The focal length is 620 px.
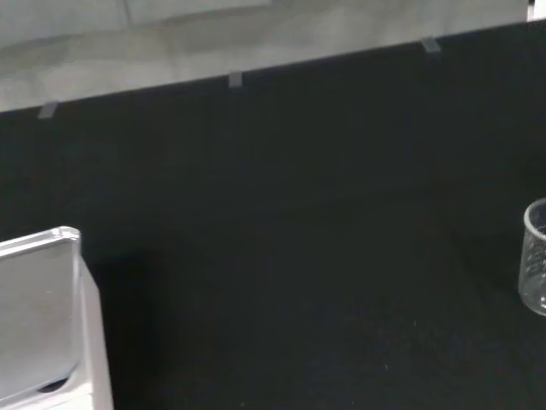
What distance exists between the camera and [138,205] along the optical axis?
0.661 m

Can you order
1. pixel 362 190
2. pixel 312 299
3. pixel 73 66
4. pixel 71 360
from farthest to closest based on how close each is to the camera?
pixel 73 66
pixel 362 190
pixel 312 299
pixel 71 360

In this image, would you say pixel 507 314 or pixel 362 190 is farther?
pixel 362 190

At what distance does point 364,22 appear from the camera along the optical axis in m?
1.195

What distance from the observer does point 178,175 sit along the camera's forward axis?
695 mm

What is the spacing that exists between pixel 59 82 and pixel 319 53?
0.497m

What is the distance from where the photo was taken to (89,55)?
3.797ft

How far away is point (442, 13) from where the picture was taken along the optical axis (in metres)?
1.208

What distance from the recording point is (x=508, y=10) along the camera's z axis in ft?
4.015

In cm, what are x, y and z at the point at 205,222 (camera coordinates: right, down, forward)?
(-6.7, 1.7, 62.0)

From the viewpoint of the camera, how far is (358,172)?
2.128ft

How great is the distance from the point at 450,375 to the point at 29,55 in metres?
0.974

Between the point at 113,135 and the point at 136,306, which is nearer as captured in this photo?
the point at 136,306

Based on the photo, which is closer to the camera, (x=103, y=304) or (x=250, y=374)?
(x=250, y=374)

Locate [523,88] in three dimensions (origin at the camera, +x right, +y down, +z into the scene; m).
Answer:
(0.294, -0.138, 0.733)

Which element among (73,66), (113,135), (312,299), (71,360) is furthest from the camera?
(73,66)

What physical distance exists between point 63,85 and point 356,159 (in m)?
0.731

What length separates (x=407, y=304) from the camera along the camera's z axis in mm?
495

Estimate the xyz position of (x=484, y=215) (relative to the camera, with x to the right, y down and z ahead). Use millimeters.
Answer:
(193, 9, 567)

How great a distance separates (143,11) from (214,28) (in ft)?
0.444

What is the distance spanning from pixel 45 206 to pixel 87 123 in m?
0.173

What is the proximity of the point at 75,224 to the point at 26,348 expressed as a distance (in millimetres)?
250

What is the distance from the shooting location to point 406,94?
2.504ft
